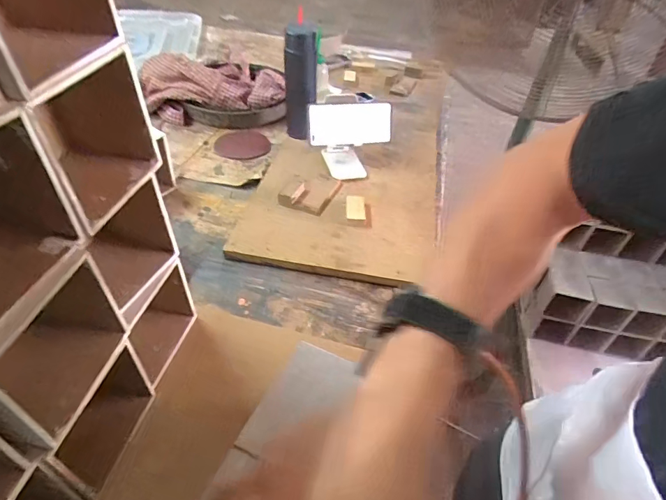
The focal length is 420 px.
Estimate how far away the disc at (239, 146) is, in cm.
87.6
